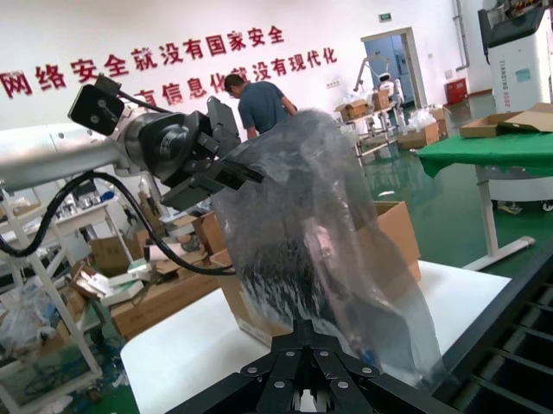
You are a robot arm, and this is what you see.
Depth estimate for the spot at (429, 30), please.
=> Depth: 6.28 meters.
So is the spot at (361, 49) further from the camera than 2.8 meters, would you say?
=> Yes
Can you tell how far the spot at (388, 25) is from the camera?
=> Around 6.10 meters.
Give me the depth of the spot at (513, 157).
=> It's 1.17 meters away.
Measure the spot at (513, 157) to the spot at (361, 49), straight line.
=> Close to 5.53 meters.
